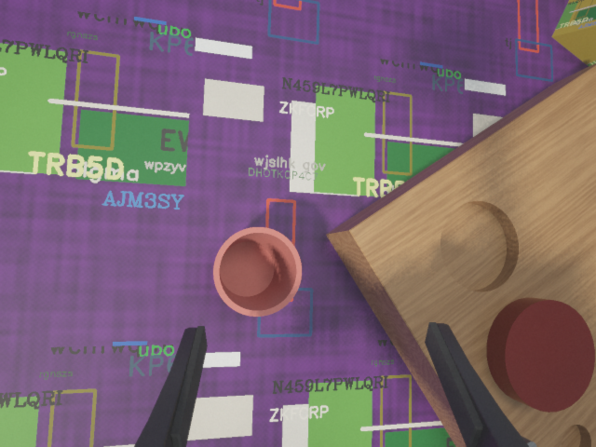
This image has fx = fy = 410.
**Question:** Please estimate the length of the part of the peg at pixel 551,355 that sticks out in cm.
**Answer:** About 1.3 centimetres

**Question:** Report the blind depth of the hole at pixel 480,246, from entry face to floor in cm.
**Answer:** About 0.9 centimetres

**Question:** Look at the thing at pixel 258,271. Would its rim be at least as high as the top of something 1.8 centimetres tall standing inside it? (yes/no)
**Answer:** Yes

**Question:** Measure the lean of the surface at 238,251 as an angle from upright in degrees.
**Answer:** About 90°

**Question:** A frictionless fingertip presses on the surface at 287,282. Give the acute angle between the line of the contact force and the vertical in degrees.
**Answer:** About 87°

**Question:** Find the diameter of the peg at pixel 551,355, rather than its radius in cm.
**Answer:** About 5.3 centimetres

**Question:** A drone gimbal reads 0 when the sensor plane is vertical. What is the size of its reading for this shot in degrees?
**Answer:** About 75°

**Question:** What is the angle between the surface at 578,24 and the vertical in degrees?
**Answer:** About 23°

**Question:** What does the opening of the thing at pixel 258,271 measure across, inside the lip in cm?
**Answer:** About 3.2 centimetres

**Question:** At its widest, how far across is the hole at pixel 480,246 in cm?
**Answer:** About 4.6 centimetres

